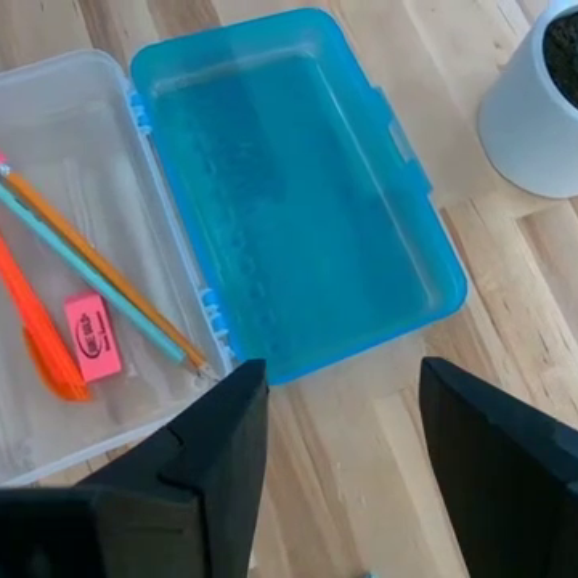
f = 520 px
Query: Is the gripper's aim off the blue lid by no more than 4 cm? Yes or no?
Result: yes
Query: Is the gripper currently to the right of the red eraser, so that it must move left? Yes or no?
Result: yes
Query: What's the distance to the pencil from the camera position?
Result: Approximately 28.8 cm.
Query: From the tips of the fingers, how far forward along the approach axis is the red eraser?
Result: I'd say 15.4 cm.
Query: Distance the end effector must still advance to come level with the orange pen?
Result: 16.3 cm along the approach axis.
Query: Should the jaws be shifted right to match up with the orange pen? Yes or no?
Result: no
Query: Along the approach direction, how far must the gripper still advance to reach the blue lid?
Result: That'd be 22.8 cm.
